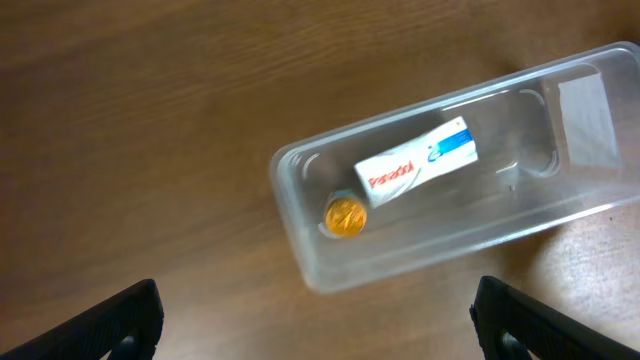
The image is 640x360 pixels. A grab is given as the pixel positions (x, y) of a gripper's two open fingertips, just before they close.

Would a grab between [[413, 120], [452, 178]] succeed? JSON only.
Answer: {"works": true}

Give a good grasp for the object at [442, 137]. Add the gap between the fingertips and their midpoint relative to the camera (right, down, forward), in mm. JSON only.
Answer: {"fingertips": [[398, 132], [422, 187]], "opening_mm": 66, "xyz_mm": [97, -23, 355]}

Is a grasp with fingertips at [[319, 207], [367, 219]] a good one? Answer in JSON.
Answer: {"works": true}

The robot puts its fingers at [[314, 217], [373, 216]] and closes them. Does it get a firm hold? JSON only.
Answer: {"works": true}

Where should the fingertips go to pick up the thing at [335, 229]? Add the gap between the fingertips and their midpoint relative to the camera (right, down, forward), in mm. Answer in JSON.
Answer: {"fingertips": [[315, 219], [371, 202]], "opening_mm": 62, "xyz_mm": [24, 32, 346]}

